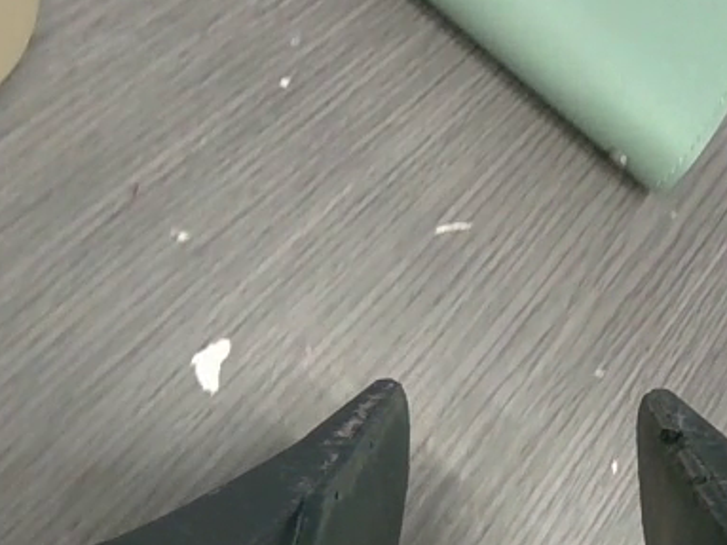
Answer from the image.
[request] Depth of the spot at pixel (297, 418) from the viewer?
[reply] ~6.8 inches
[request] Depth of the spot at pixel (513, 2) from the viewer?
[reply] ~8.0 inches
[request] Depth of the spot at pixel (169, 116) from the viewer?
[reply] ~7.3 inches
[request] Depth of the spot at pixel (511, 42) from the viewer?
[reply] ~8.2 inches
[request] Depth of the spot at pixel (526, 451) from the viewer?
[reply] ~7.3 inches
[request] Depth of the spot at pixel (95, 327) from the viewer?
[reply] ~6.6 inches
